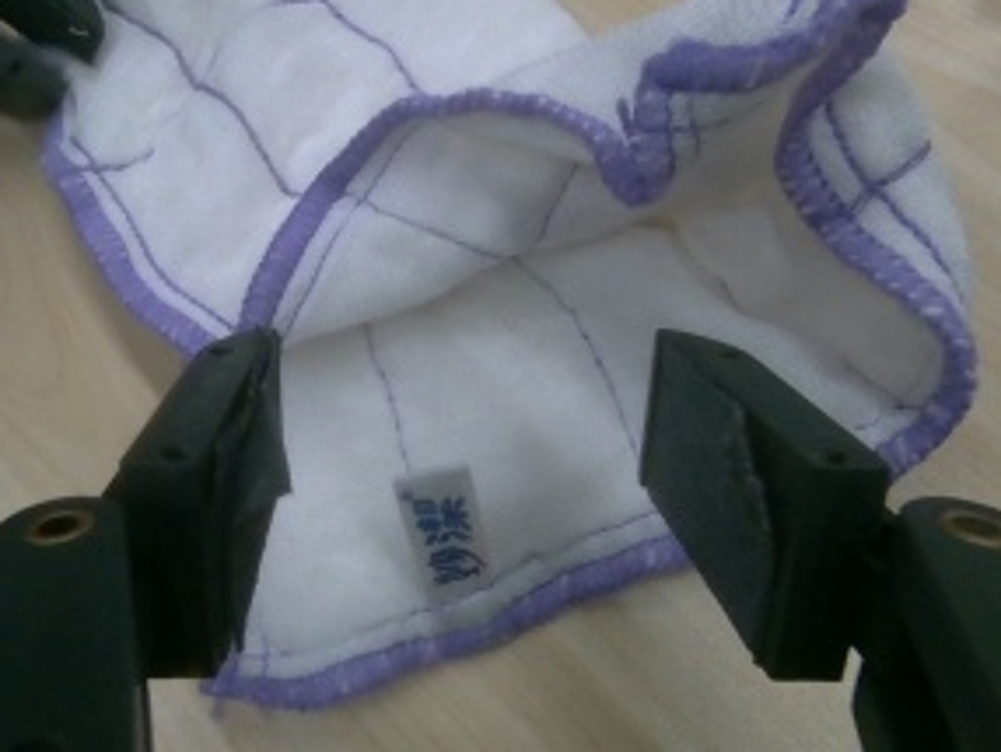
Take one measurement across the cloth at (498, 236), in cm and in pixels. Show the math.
Physical size: about 14.7 cm
Endpoints: (145, 317), (927, 138)
Size in the image = sqrt((927 - 145)^2 + (317 - 138)^2) = 802 px
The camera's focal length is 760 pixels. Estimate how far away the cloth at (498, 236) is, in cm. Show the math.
Distance from the camera = focal length * physical size / size in the image = 760 * 14.7 / 802 = 13.9 cm
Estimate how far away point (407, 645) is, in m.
0.14
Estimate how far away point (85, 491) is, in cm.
16.1
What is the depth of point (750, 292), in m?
0.14
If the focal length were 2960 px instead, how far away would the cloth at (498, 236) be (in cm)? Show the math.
Distance from the camera = focal length * physical size / size in the image = 2960 * 14.7 / 802 = 54.3 cm
